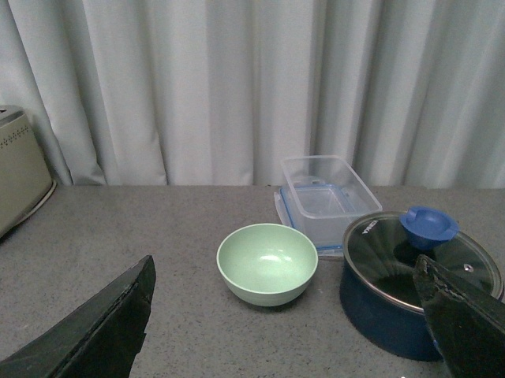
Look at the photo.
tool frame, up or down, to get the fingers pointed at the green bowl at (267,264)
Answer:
down
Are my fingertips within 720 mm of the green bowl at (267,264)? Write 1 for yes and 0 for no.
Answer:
1
